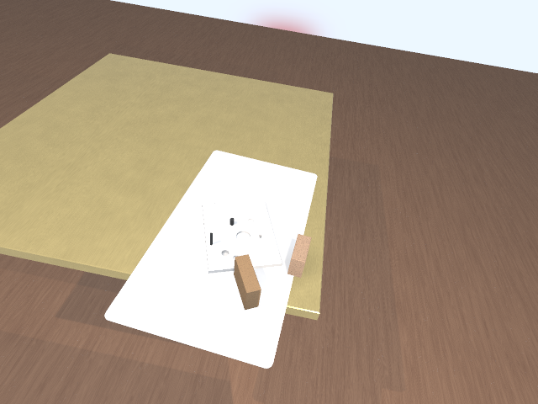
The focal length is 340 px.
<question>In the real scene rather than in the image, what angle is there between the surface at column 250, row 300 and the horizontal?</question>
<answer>about 90°</answer>
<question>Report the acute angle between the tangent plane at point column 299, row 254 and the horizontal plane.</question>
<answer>about 0°</answer>
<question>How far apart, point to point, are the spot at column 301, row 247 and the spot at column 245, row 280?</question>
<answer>about 148 millimeters</answer>
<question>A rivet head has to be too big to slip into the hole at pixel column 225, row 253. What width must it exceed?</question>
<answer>about 17 millimeters</answer>
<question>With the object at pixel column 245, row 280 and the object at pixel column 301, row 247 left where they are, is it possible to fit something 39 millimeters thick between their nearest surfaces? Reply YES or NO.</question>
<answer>YES</answer>
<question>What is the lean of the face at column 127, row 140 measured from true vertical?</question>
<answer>about 90°</answer>
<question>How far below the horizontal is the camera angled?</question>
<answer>about 43°</answer>
